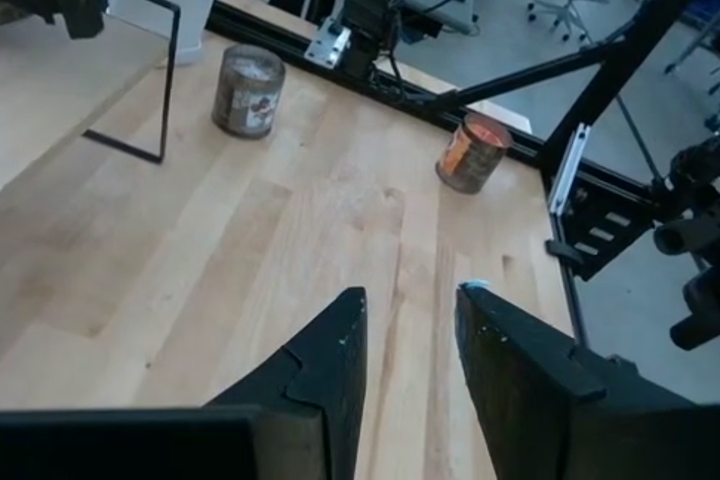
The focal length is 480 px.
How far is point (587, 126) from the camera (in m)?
0.763
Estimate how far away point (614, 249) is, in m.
0.891
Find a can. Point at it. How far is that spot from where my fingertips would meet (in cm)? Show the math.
Where the fingertips would meet: at (408, 302), depth ~ 11.0 cm
Can: at (252, 65), depth ~ 55.9 cm
Forward = object depth - fingertip depth = 55.9 - 11.0 = 44.9 cm
Right of the fingertips ~ -14.0 cm
Down from the fingertips ~ -19.7 cm
Distance = sqrt(forward**2 + right**2 + down**2) = sqrt(44.9**2 + (-14.0)**2 + (-19.7)**2) = 51.0 cm
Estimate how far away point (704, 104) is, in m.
4.630
